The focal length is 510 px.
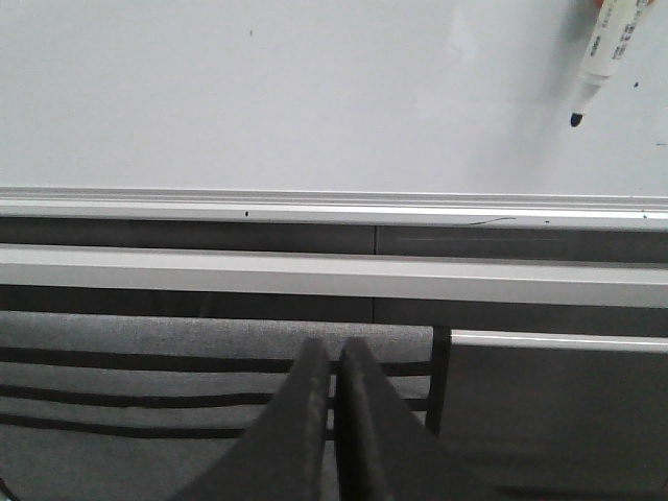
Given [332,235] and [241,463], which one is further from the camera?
[332,235]

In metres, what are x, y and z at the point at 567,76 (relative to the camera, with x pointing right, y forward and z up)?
(0.108, 0.242, 0.071)

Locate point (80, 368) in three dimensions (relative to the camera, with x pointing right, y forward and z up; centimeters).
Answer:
(-18.8, 38.6, -10.3)

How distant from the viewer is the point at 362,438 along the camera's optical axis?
0.248 feet

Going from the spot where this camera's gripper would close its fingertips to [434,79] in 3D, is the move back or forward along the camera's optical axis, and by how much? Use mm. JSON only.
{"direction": "forward", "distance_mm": 130}

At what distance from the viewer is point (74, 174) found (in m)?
0.294

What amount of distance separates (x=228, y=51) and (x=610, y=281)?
24.7 centimetres

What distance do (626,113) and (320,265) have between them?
0.182 metres

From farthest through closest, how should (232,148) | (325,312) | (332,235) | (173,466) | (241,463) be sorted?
(173,466)
(325,312)
(332,235)
(232,148)
(241,463)

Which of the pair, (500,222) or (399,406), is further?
(500,222)

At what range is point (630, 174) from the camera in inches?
10.48

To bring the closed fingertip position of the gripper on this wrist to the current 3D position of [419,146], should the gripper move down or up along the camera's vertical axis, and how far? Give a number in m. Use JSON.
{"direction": "up", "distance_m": 0.076}

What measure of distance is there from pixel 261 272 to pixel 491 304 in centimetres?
14.7

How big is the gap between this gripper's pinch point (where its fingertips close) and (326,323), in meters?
0.234

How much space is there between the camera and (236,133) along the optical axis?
27.1 centimetres

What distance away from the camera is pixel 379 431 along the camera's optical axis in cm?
7.7

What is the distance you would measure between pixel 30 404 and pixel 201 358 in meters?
0.160

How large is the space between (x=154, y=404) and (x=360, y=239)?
0.724 feet

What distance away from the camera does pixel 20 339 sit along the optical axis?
14.86 inches

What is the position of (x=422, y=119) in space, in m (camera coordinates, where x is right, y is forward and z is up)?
(0.044, 0.258, 0.055)

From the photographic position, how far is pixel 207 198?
29.5 cm

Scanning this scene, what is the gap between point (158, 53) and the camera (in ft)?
0.822

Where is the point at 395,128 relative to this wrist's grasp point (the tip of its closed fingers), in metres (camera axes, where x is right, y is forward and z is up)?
(0.031, 0.145, 0.084)

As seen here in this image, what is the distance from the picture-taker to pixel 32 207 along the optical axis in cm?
30.6

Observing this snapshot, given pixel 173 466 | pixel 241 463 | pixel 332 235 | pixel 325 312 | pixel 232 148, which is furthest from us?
pixel 173 466

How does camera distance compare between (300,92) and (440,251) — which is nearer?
(300,92)

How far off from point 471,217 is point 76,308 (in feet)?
0.896
